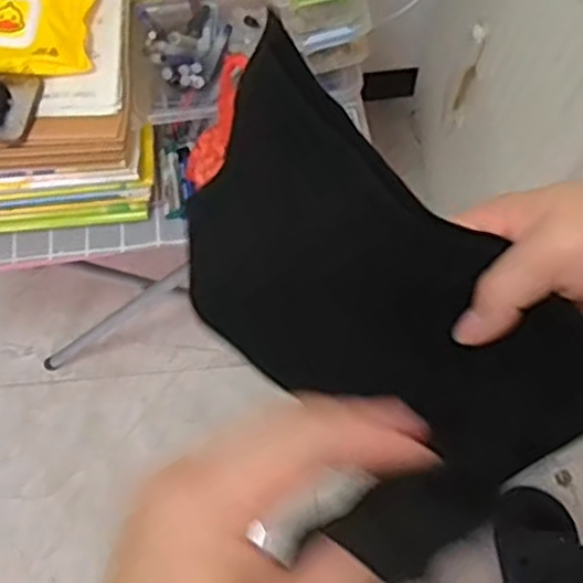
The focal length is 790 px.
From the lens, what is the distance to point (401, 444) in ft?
0.749

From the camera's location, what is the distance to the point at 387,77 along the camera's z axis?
1353 mm

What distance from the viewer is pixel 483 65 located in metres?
0.865

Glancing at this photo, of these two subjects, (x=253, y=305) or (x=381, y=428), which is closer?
(x=381, y=428)

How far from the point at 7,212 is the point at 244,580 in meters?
0.695

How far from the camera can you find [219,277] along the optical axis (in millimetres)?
382

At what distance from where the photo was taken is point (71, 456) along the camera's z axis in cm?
124.2

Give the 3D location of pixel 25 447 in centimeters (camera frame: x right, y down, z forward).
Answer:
(-41.9, 24.6, 123.2)

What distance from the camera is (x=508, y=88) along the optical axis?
2.587ft

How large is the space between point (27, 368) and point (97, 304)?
0.506 feet

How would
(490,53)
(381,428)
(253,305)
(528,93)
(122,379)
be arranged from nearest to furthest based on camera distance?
(381,428) < (253,305) < (528,93) < (490,53) < (122,379)

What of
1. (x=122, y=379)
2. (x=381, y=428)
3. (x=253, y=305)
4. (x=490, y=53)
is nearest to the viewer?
(x=381, y=428)

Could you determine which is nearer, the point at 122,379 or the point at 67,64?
the point at 67,64

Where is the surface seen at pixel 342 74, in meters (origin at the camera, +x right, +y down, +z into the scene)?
(0.053, -0.223, 0.805)

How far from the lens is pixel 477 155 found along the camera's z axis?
952 mm

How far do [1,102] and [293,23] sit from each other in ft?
0.955

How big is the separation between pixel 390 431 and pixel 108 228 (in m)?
0.657

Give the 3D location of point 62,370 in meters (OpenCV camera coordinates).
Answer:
(-0.373, 0.129, 1.270)

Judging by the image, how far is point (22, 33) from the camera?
0.759 meters

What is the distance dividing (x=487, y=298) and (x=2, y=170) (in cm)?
59.9

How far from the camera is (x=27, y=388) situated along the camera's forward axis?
1258mm

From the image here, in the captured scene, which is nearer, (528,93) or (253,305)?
(253,305)
